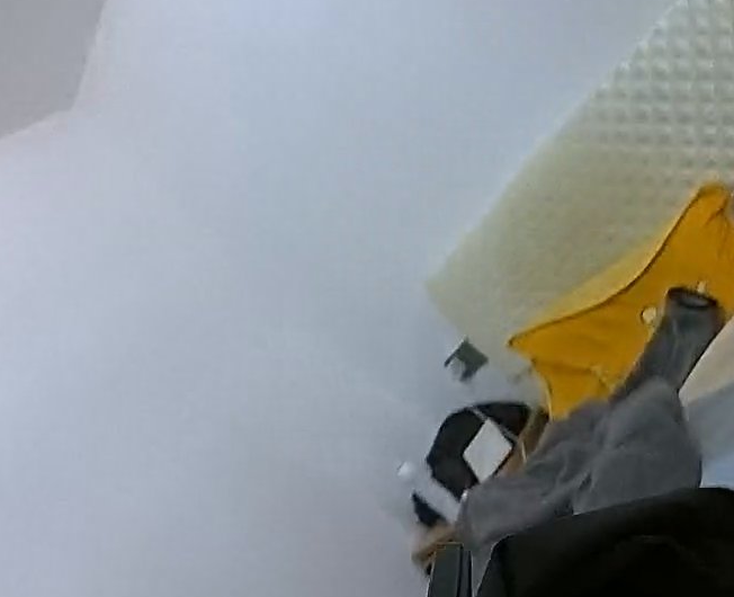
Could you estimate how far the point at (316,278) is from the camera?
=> 7.1 feet.
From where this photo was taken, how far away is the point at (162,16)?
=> 6.6 feet.
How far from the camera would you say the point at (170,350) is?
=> 6.5 feet.
